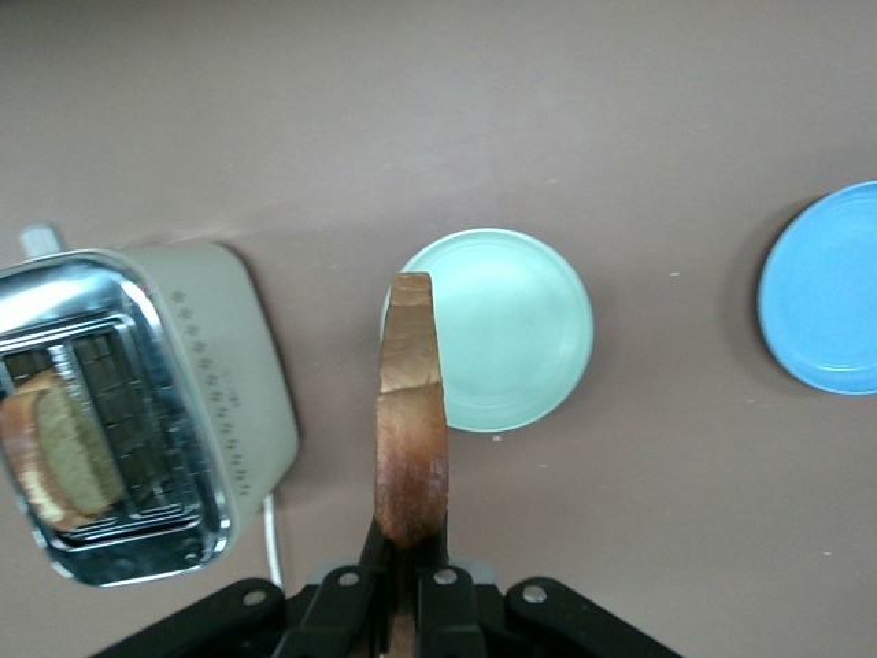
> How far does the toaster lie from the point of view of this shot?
358 mm
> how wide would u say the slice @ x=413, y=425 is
17 mm
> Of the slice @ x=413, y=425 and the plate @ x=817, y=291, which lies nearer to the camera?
the slice
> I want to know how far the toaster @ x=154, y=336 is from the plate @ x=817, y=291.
570 mm
